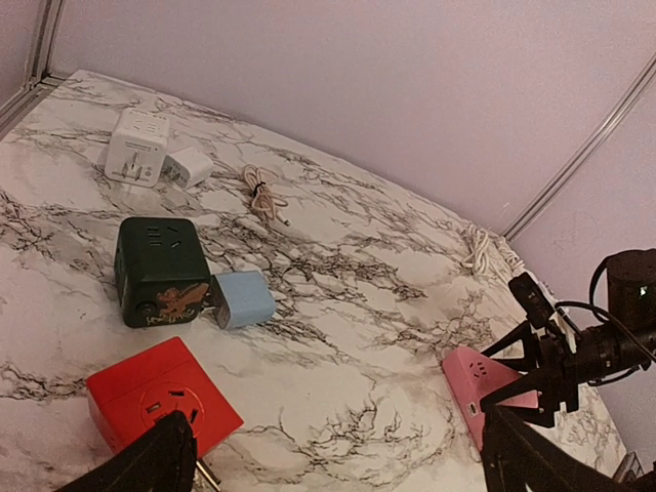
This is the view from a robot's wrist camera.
Is the light blue adapter at (244, 299) narrower than a width of 31 mm?
a. Yes
b. No
Answer:
b
The white cube adapter at (136, 147) stays where it is. Does the dark green cube at (159, 269) need to move up or down in the image to get there?
a. up
b. down
Answer:
a
Which horizontal direction in the frame leads the light blue adapter at (244, 299) to the white cube adapter at (136, 147)?
a. left
b. right
Answer:
a
compared to the dark green cube at (159, 269), is the small white adapter at (190, 165) farther from or closer to the camera?
a. closer
b. farther
Answer:
b
quick depth q: does the red cube socket need to go farther from the cam or closer to the cam to get to the light blue adapter at (244, 299)?
a. closer
b. farther
Answer:
b
Judging by depth from the camera, is the red cube socket farther or closer than the white cube adapter at (136, 147)?
a. closer
b. farther
Answer:
a
